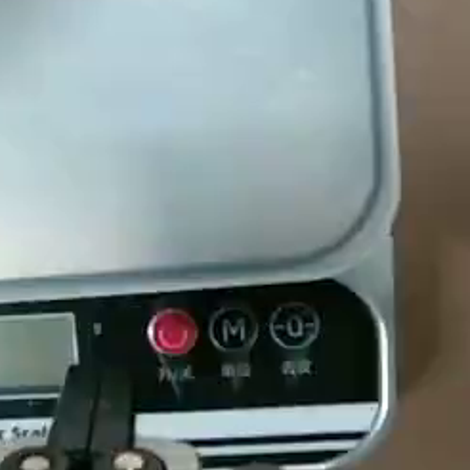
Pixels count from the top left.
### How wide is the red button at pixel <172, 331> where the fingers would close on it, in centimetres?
Roughly 1.2 centimetres.

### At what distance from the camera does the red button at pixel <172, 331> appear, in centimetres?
17.8 centimetres, roughly.

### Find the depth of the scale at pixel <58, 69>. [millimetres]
Estimated at 157 millimetres.

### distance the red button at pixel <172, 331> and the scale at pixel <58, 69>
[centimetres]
approx 6.8 centimetres

